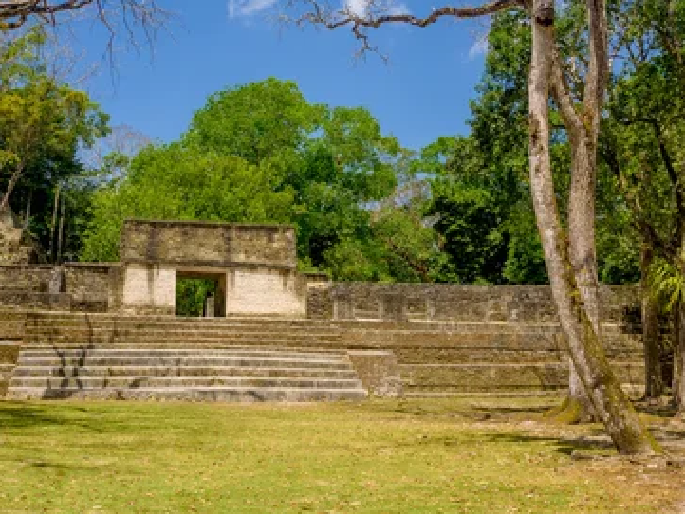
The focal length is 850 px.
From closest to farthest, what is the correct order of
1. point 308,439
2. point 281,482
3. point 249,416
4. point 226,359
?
point 281,482, point 308,439, point 249,416, point 226,359

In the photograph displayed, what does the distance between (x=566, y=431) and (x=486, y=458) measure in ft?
6.87

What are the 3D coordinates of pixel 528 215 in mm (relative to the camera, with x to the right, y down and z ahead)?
(3855, -875, 17707)

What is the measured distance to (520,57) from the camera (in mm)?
13328

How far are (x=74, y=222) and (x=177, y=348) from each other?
24.3 metres

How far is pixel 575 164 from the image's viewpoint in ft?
29.9

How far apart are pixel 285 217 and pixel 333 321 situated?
10.6 meters

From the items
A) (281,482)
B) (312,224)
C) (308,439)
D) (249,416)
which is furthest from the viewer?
(312,224)

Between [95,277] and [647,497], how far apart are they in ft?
46.0

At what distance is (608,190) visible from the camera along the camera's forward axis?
1321 centimetres

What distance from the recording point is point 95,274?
1750 cm

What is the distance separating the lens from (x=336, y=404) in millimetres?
12353

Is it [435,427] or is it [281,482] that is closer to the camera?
[281,482]

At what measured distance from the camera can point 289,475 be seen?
20.3ft

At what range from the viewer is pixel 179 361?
1336 cm

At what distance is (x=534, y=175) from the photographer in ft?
23.0

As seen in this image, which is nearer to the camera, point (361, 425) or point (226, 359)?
point (361, 425)

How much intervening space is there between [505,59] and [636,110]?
3349mm

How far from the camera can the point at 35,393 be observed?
1211 centimetres

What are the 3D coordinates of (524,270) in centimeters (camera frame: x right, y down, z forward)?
(585, 41, 2755)

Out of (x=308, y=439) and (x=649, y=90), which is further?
(x=649, y=90)

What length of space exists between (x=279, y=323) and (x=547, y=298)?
5.76 m

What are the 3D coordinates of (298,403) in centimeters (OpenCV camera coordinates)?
(-65, 215, 1257)
